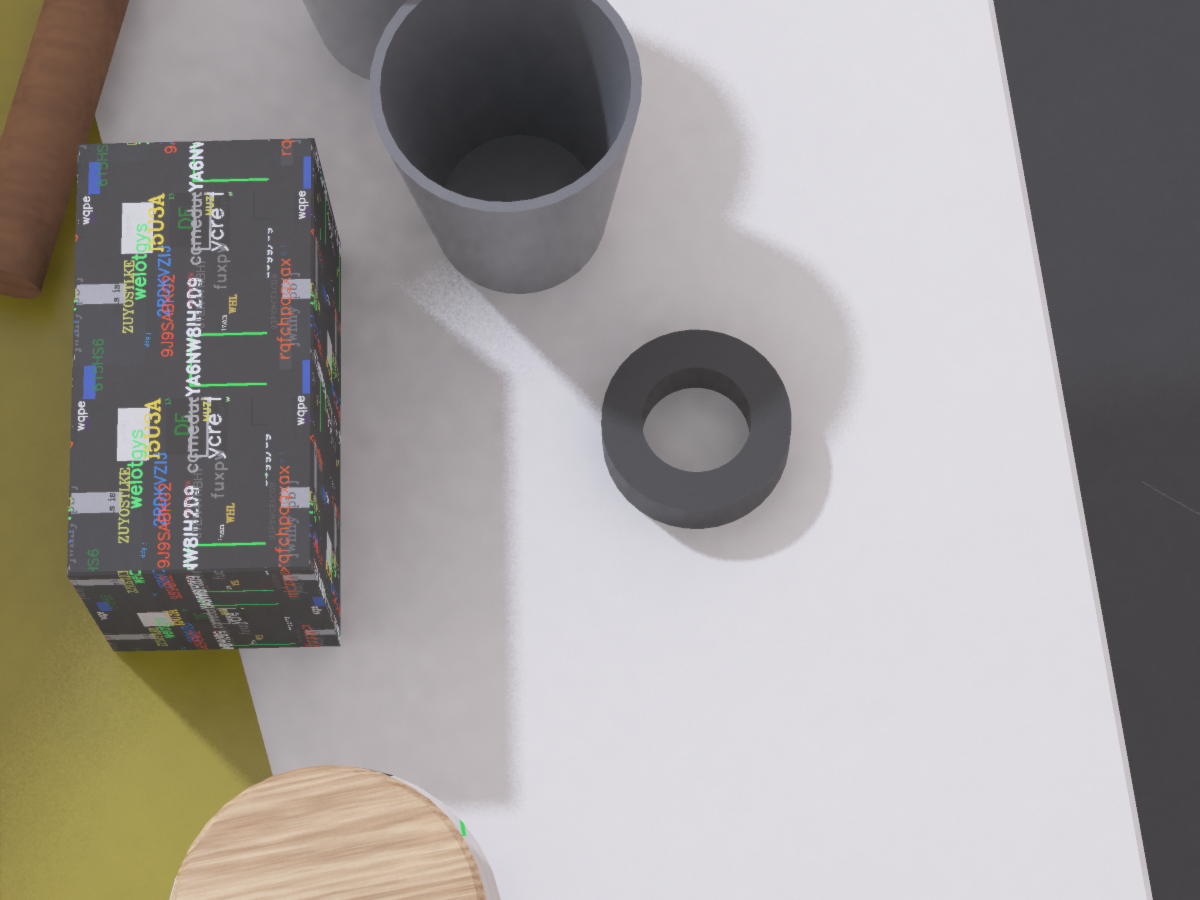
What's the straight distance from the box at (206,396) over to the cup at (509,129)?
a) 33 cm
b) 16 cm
b) 16 cm
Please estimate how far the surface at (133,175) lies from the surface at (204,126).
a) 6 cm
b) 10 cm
b) 10 cm
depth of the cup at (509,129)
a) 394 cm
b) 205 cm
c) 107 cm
c) 107 cm
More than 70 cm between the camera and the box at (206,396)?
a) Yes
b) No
a) Yes
